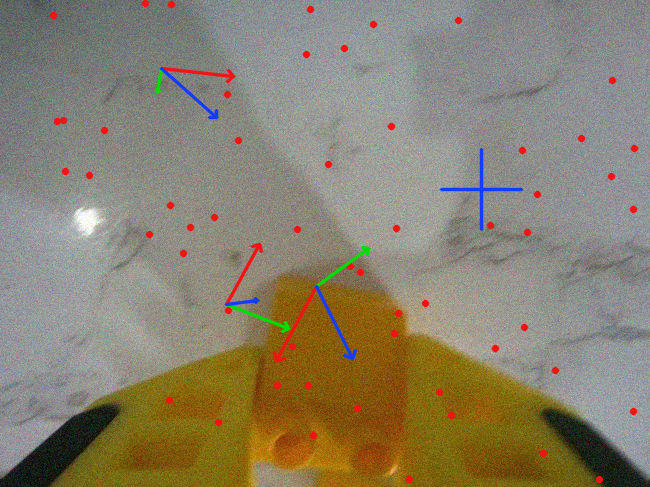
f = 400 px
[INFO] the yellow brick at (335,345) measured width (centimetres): 2.8
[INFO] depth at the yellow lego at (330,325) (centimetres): 8.9
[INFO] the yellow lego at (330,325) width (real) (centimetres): 2.8
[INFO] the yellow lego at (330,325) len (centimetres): 4.0
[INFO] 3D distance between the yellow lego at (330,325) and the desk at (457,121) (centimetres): 5.9
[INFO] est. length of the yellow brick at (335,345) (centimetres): 4.0
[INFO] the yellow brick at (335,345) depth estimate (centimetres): 8.6
